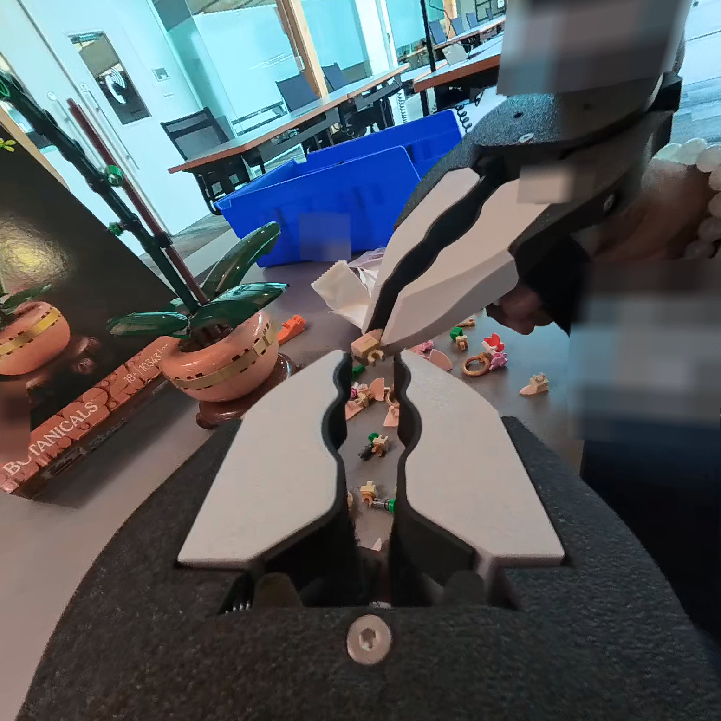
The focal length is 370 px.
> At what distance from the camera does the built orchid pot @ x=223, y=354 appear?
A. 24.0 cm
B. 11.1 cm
A. 24.0 cm
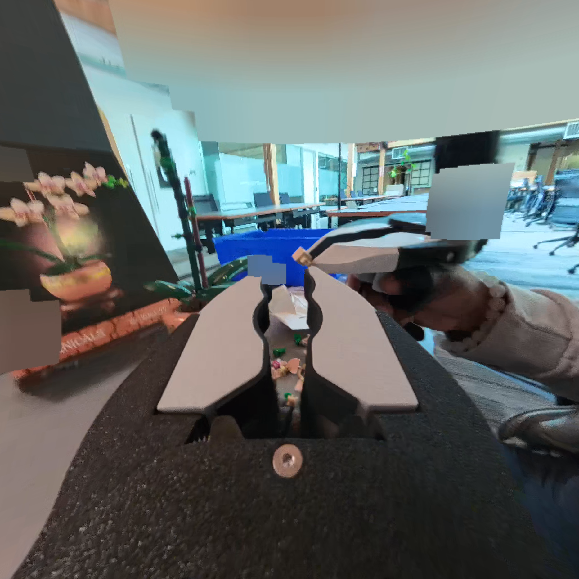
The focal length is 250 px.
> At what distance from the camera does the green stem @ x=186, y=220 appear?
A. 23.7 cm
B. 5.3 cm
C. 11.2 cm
A. 23.7 cm
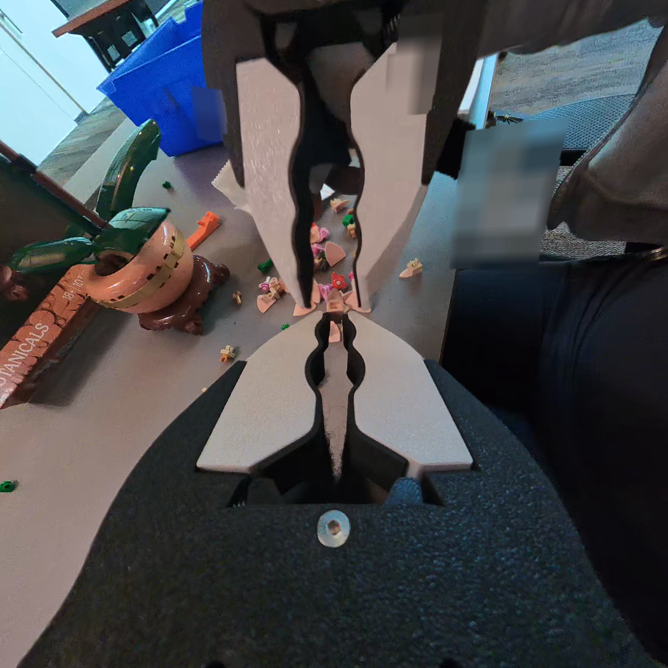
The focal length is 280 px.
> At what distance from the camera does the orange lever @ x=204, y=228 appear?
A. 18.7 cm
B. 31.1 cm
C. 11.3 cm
B. 31.1 cm
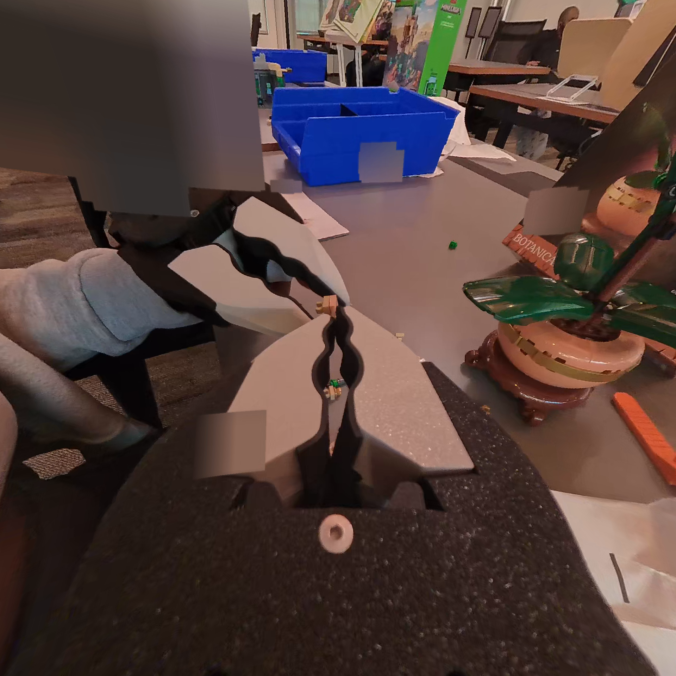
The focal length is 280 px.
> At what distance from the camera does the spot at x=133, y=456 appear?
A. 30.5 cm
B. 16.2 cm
A. 30.5 cm
